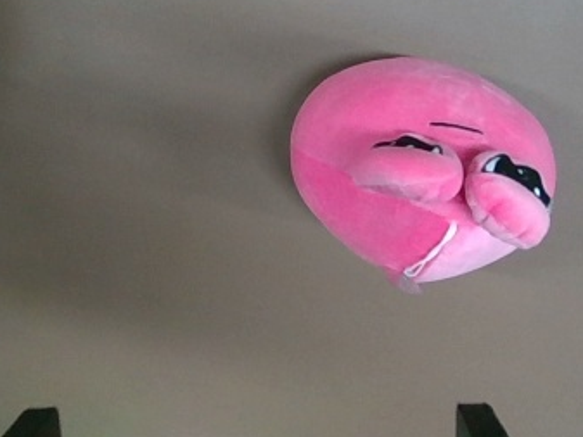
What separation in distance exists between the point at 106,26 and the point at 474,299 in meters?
0.389

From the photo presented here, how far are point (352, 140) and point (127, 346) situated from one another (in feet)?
1.131

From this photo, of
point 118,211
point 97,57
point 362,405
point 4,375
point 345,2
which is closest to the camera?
point 345,2

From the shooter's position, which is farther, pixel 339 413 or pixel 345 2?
pixel 339 413

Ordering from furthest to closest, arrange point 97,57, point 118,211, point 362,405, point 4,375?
1. point 4,375
2. point 362,405
3. point 118,211
4. point 97,57

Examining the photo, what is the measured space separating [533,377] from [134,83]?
43.7 cm

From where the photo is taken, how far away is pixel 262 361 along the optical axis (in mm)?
641

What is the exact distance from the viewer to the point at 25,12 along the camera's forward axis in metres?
0.543

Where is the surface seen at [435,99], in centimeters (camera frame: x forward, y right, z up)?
(42.2, 9.2, 7.6)

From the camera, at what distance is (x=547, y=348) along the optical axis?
59.7 cm

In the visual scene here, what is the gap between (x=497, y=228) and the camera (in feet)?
1.227

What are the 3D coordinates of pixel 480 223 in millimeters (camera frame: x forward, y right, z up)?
(384, 109, -3)

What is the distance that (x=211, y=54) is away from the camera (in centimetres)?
53.6

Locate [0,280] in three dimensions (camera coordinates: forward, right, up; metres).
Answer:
(0.645, -0.276, -0.059)

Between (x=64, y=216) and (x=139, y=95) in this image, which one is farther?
(x=64, y=216)

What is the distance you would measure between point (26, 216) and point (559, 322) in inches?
19.12

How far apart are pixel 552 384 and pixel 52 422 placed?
554 millimetres

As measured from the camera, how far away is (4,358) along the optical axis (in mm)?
679

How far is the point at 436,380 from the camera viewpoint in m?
0.625

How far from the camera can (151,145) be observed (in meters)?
0.573

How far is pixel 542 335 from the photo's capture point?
594mm

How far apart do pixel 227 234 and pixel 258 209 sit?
0.122ft
